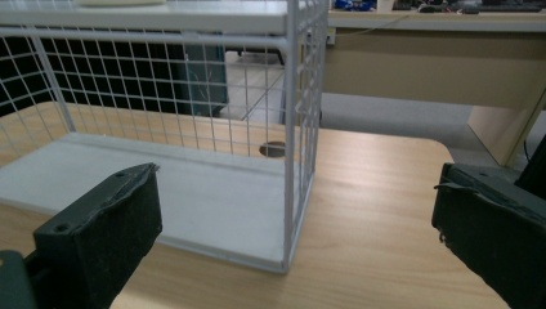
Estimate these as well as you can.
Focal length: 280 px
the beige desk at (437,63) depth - 1.40 metres
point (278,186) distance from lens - 0.32 metres
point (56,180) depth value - 0.34 metres
